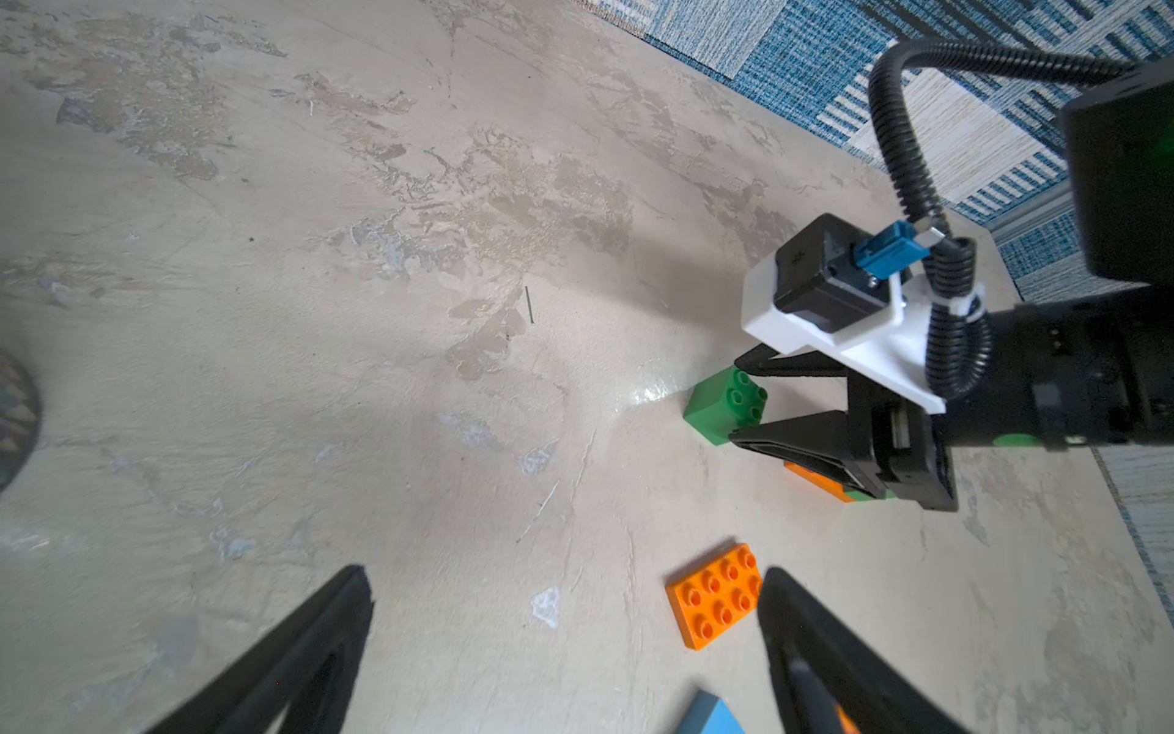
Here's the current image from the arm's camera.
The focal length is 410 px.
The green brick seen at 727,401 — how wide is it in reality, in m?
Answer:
Looks like 0.05 m.
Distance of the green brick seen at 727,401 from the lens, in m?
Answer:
The green brick seen at 727,401 sits about 0.26 m away.
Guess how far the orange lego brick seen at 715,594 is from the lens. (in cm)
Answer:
Looks like 24 cm.
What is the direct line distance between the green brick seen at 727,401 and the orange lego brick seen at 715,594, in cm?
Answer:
Close to 11 cm.
